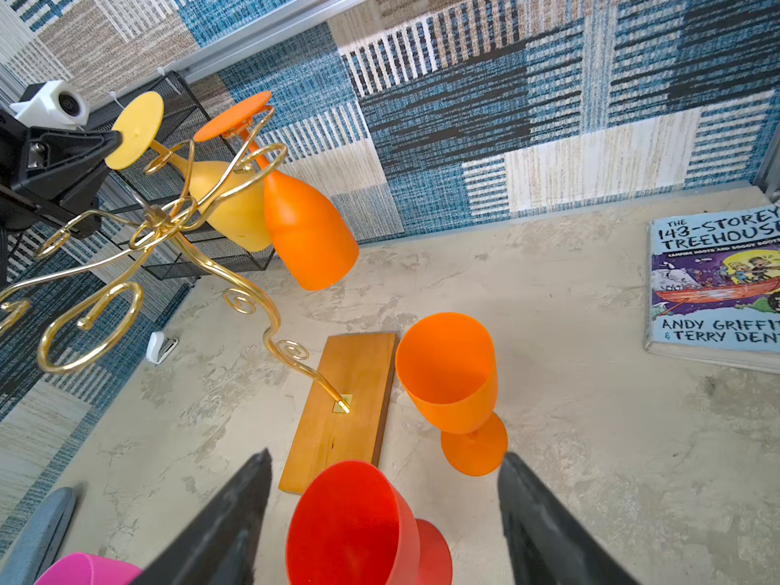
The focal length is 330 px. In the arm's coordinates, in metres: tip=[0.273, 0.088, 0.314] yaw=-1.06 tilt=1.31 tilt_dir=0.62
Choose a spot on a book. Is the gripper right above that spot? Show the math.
Book: pixel (735, 311)
Spot straight below the gripper: below the image
Error right in the image ≈ 0.287 m
Error up in the image ≈ 0.206 m
Image right, in the arm's axes = (cos(yaw), sin(yaw)) = (cos(-1.06), sin(-1.06)) = (0.489, -0.872)
Image up, in the arm's axes = (-sin(yaw), cos(yaw)) = (0.872, 0.489)
Move = error right · image right + error up · image up = 0.287 · (0.489, -0.872) + 0.206 · (0.872, 0.489) = (0.320, -0.150) m
Goal = tip + move = (0.273, 0.088) + (0.320, -0.150) = (0.593, -0.062) m
Distance to move = √(0.320² + (-0.150)²) = 0.353 m
Lined up (within 0.02 m)? 0.353 ≥ 0.02, so no
